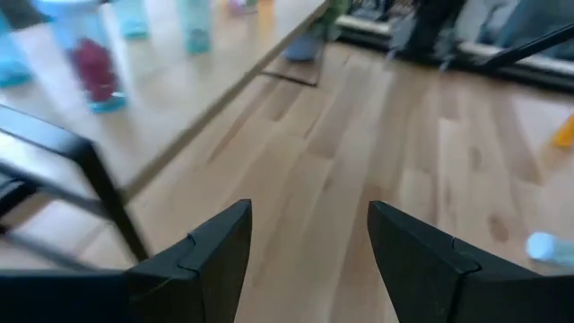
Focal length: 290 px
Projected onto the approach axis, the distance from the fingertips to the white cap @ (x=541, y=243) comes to 0.145 m.
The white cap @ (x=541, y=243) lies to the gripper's right.
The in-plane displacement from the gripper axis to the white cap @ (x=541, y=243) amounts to 0.239 m to the right and 0.116 m down.
